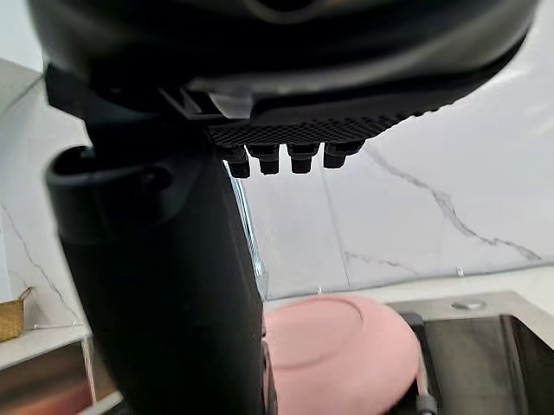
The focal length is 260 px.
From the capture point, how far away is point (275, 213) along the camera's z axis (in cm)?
50.6

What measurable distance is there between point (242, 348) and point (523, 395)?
255mm

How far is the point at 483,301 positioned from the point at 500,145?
0.230m

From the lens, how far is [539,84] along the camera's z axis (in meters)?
0.348

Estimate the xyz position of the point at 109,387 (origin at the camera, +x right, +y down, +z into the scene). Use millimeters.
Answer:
(-343, 350, 509)

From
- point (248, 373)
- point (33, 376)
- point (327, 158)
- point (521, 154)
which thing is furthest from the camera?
point (33, 376)

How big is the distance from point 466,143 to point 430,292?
228 mm

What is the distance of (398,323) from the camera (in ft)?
0.757

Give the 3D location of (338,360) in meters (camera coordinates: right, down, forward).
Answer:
(0.042, 0.112, 0.194)

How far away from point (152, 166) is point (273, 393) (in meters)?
0.096

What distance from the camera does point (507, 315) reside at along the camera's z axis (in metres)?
0.245

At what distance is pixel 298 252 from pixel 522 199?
1.133 ft

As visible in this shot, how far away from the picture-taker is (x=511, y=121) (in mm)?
363

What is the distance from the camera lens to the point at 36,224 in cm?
82.4

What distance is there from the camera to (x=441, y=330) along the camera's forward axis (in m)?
0.258

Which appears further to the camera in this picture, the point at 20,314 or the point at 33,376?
the point at 20,314

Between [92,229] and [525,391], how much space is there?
292mm

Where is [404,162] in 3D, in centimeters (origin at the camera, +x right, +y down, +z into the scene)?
(19.7, -7.9, 41.6)

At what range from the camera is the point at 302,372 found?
19.0cm

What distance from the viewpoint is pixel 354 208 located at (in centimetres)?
44.7

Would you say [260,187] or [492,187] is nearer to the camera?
[492,187]

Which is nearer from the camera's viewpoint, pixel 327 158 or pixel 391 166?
pixel 327 158

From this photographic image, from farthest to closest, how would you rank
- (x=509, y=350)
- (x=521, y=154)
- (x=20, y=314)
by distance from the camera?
1. (x=20, y=314)
2. (x=521, y=154)
3. (x=509, y=350)
